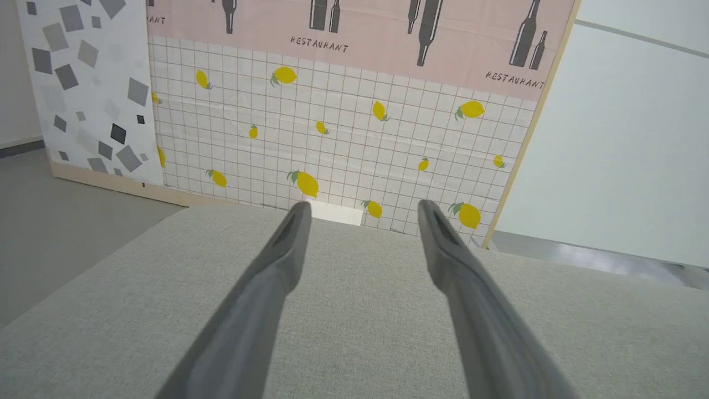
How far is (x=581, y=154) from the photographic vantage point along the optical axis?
1.013m

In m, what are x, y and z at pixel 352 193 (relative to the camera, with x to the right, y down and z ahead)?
(-0.004, 0.016, 0.981)

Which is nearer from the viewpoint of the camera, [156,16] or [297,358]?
[297,358]

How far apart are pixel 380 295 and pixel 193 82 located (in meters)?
0.943

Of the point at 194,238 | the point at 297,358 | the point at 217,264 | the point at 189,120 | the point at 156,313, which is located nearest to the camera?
the point at 297,358

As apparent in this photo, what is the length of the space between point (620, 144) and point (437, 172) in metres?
0.738

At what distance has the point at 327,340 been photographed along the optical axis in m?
0.253

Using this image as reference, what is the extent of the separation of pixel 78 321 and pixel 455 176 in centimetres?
92.2

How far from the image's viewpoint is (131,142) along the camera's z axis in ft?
3.296

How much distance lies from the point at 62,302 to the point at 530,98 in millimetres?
1067

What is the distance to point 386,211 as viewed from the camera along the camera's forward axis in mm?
994

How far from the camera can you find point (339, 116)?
0.882 metres

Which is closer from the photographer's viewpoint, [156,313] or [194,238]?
[156,313]

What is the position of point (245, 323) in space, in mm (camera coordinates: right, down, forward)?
(-25, 31, 60)

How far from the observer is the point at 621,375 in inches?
9.99

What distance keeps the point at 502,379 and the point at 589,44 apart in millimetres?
1251

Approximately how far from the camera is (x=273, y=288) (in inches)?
2.84

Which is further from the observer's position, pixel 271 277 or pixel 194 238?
pixel 194 238

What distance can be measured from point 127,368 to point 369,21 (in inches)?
34.45

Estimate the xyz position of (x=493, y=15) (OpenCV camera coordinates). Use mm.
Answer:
(390, -484, 734)

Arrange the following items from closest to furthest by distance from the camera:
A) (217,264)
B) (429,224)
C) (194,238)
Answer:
(429,224)
(217,264)
(194,238)

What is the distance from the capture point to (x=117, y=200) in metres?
1.068

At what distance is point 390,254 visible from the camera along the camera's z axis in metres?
0.403
